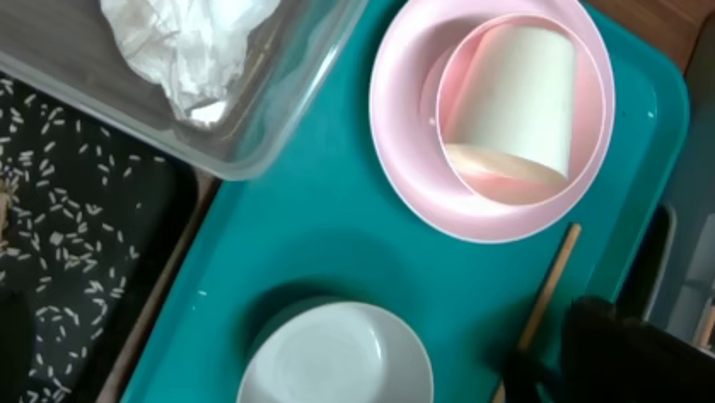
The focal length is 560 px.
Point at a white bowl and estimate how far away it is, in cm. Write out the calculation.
Location: (338, 373)
Opposite edges: (249, 364), (429, 364)
Apparent size = 429 - 249 = 180 px
True size ≈ 11.4 cm
Distance = focal length · true size / apparent size = 560 · 11.4 / 180 = 35.5 cm
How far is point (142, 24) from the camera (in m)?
0.292
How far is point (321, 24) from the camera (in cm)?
27.2
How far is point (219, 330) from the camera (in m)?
0.348
